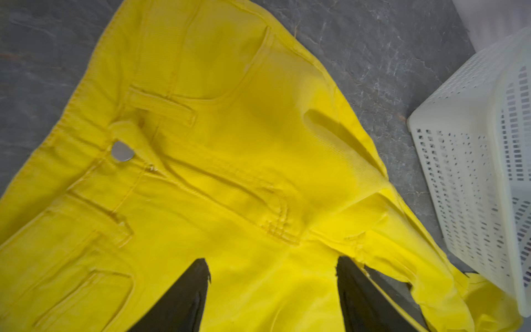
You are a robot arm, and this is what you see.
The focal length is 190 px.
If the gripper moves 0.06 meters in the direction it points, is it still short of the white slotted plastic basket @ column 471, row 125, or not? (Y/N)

Y

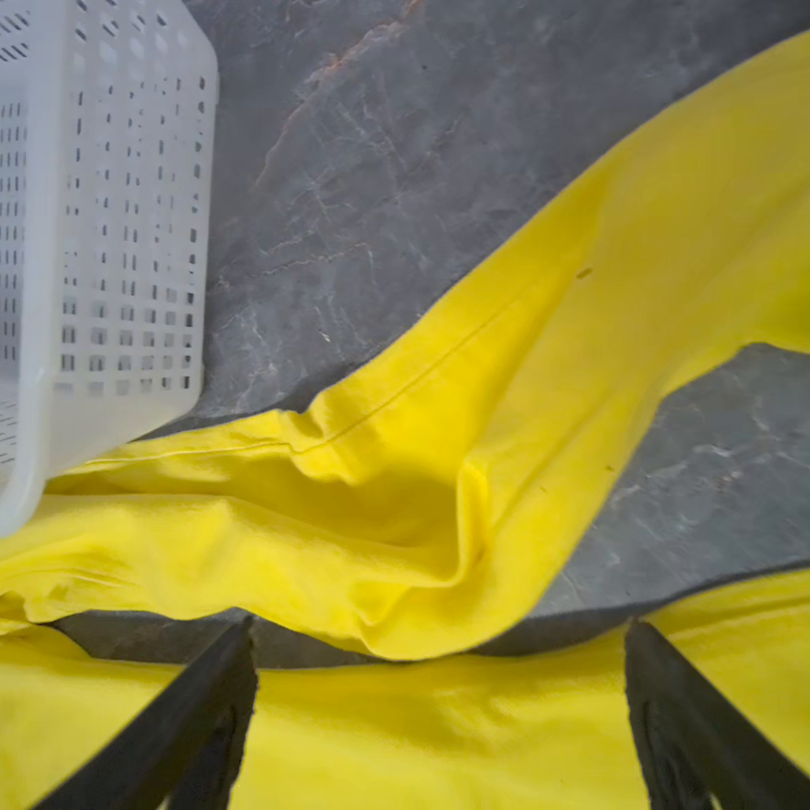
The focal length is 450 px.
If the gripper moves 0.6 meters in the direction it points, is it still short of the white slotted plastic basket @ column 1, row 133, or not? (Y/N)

N

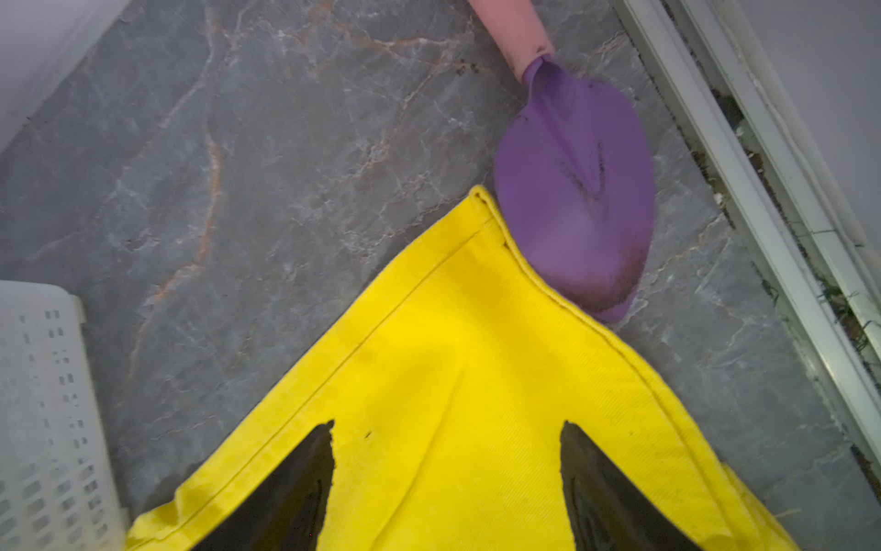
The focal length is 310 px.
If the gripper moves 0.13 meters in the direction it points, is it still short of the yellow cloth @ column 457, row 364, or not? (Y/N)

N

